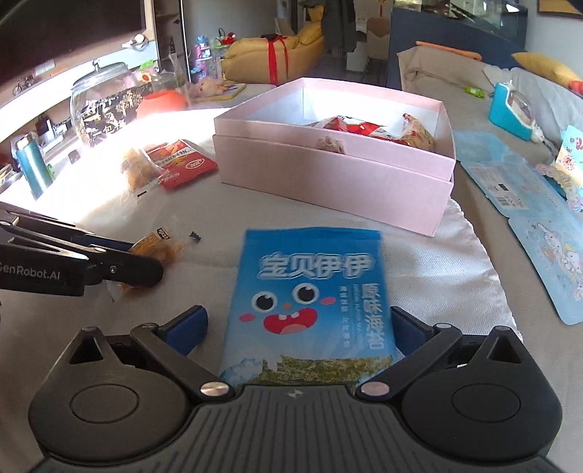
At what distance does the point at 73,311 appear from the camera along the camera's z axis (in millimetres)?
140

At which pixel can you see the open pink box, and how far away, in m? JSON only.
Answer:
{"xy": [328, 175], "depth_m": 0.195}

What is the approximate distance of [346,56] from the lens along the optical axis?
323.0 cm

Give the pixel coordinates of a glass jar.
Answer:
(98,106)

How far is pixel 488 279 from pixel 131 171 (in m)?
0.322

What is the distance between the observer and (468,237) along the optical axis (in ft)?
0.617

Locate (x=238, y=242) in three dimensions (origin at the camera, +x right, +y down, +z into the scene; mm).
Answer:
(-40, -2, 190)

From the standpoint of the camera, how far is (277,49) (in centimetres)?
141.3

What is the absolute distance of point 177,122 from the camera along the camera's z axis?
0.395m

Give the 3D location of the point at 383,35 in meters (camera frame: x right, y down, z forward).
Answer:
(0.907, -2.142, 2.039)

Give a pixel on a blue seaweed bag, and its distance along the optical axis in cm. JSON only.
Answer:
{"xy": [310, 291], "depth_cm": 12.9}

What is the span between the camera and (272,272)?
0.456 feet

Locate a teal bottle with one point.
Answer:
[33,167]

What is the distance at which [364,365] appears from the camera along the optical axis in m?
0.100

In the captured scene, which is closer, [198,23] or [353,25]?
[353,25]

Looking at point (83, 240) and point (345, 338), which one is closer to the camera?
point (345, 338)

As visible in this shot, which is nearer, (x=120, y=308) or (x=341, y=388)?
(x=341, y=388)

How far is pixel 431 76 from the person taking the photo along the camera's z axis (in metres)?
1.172

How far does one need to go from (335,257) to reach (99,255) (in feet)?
0.408

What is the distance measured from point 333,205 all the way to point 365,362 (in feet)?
0.448

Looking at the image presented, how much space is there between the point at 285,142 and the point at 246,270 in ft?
0.346
